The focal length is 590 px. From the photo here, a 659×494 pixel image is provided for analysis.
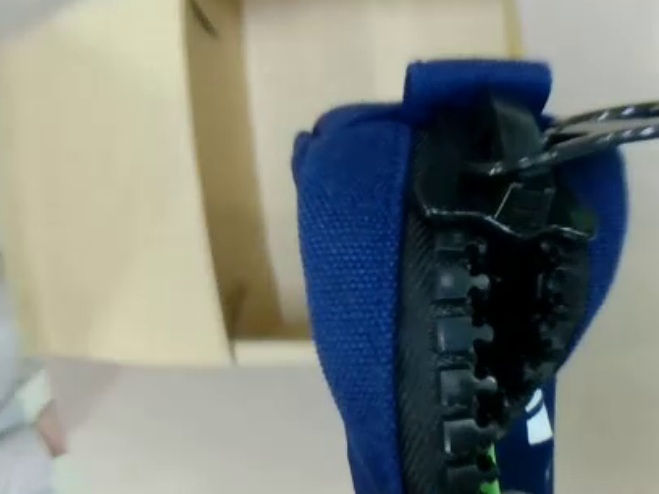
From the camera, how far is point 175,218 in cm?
33.8

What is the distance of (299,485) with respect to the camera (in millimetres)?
450

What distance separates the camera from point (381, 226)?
0.096 meters

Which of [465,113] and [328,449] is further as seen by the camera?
[328,449]

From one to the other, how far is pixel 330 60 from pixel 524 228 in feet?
1.034

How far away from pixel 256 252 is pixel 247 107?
102 millimetres

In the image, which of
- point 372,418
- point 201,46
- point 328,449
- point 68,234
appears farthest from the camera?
point 328,449

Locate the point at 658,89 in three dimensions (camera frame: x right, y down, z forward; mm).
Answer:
(210, -107, 331)

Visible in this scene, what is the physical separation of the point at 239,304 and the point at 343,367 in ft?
0.897

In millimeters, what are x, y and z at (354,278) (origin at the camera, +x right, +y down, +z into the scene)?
(4, 5, 97)

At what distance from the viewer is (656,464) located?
1.210 ft

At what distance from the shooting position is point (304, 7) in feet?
1.258

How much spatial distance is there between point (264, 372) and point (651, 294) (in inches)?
11.35

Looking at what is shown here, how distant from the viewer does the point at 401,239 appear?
96 mm

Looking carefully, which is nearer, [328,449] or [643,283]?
[643,283]

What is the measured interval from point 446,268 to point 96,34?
33.3 cm

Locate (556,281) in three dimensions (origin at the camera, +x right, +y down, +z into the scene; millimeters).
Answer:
(41, 6, 100)

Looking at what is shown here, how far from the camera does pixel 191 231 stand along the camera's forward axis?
1.102 feet

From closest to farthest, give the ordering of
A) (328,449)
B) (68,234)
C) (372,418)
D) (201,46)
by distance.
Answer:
(372,418) < (201,46) < (68,234) < (328,449)

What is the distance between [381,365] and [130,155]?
0.955ft

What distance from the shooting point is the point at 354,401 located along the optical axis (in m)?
0.099

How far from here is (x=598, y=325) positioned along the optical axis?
36.7 centimetres

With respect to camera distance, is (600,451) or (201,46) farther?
(600,451)
